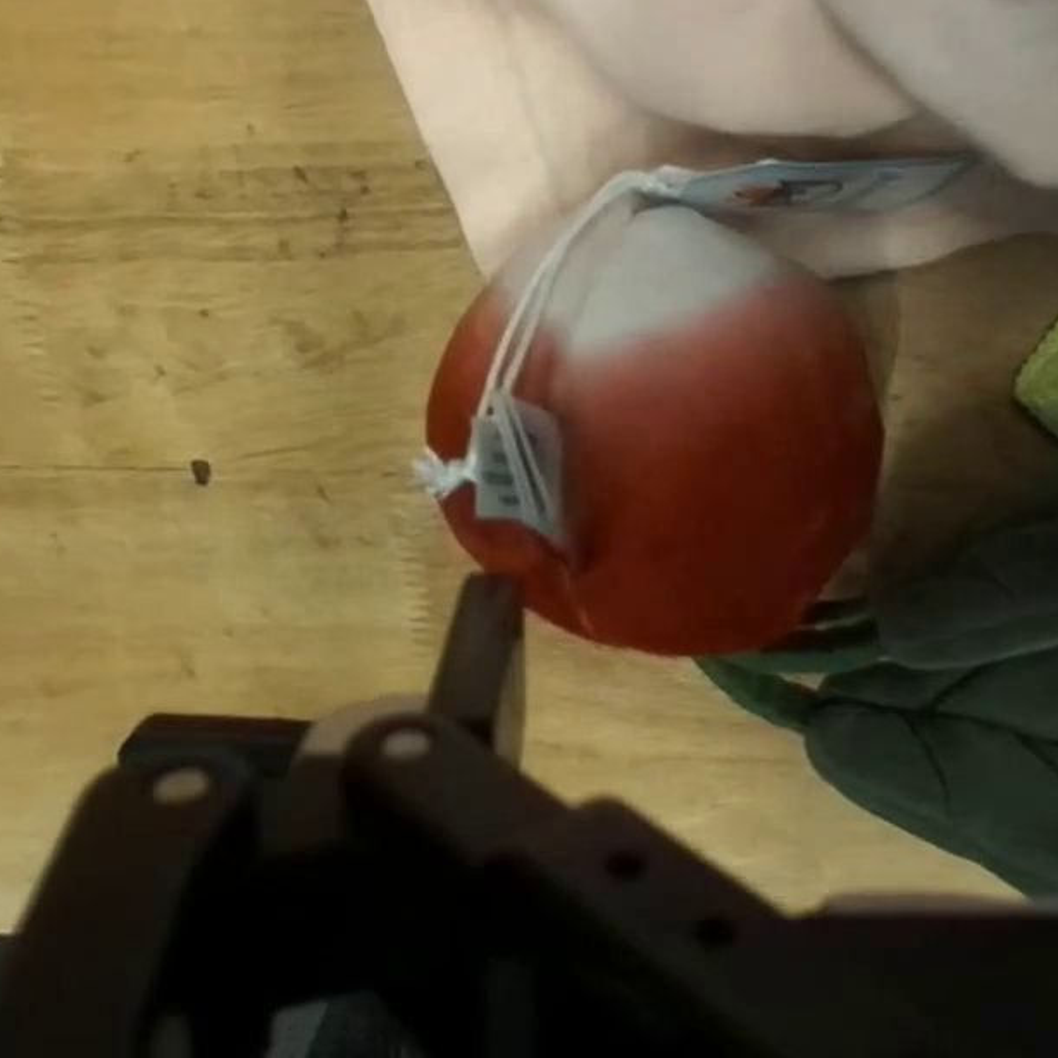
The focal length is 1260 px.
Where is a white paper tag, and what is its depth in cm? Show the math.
Position in the image: (871, 185)
Opposite edges: (671, 191), (948, 183)
Size in the image = √((948 − 671)² + (191 − 183)²) = 277 px
True size ≈ 4.8 cm
Distance = focal length × true size / size in the image = 1260 × 4.8 / 277 = 21.8 cm
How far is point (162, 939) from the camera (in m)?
0.09
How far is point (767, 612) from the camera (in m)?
0.20
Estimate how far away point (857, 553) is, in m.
0.28
